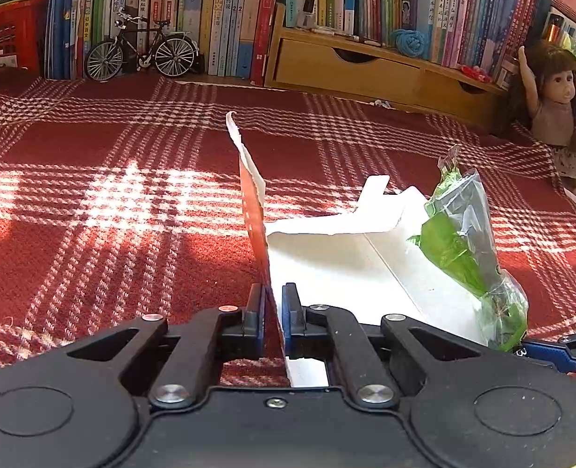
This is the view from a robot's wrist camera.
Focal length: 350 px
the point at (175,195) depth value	25.8 cm
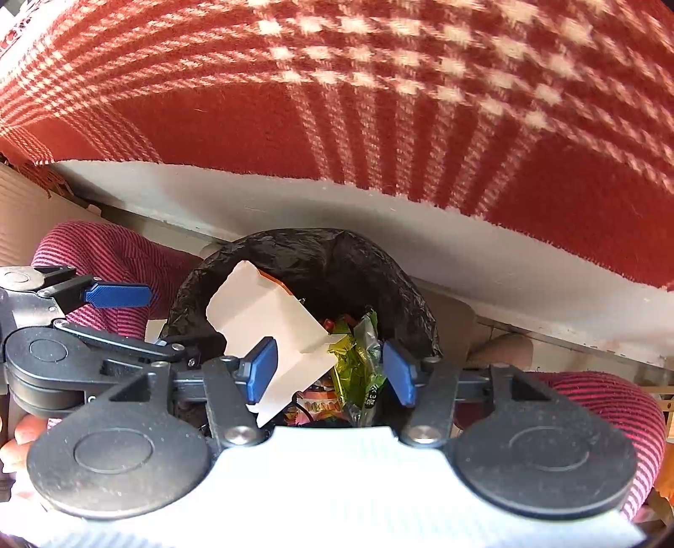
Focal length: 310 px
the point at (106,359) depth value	10.2 cm
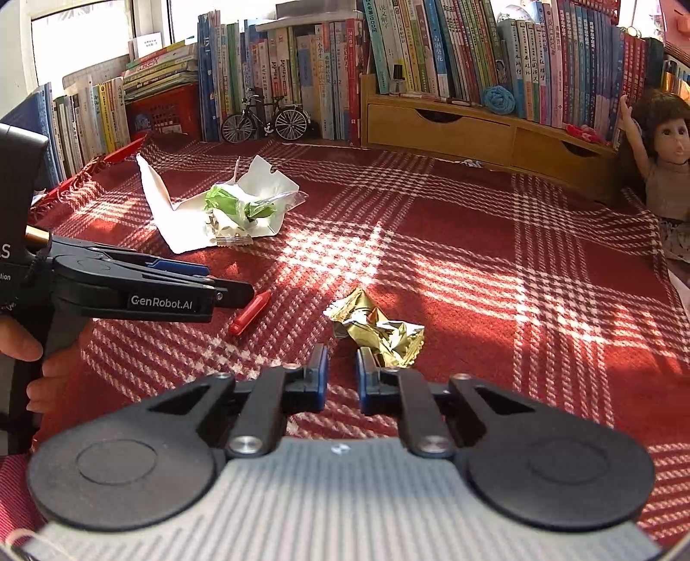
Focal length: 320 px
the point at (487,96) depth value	40.7 cm
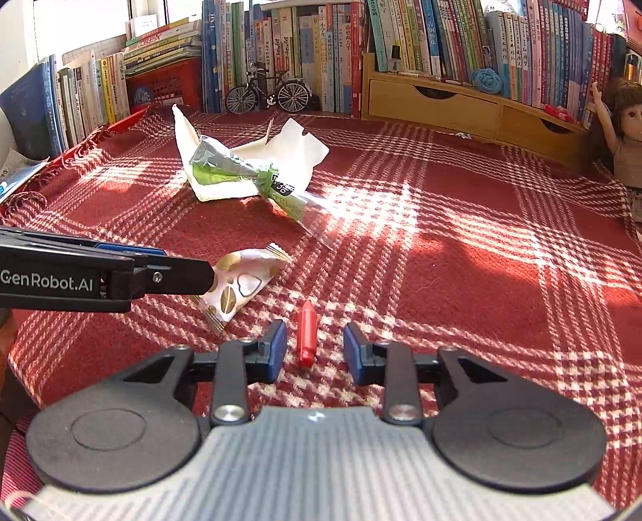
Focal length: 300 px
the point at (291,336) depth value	17.1 cm
